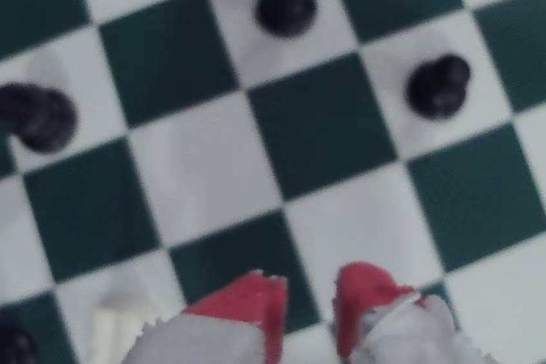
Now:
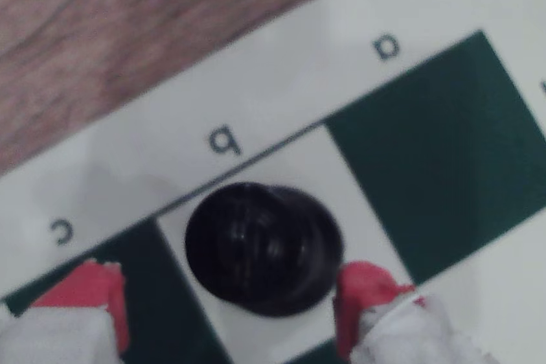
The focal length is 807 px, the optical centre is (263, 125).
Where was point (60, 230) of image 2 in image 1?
out of view
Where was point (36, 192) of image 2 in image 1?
out of view
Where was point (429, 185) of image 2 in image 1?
out of view
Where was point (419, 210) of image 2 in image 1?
out of view
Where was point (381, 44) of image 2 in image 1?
out of view
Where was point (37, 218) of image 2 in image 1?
out of view
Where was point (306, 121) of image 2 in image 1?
out of view
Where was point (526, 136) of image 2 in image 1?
out of view
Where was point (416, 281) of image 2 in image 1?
out of view
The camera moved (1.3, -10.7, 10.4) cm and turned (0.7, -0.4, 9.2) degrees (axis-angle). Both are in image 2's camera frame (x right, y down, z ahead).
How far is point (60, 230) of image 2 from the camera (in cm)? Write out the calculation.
Same point in image 1: out of view, so can't triangulate
Depth: about 15.8 cm
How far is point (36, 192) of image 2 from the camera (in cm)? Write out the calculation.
Same point in image 1: out of view, so can't triangulate
Depth: about 16.0 cm
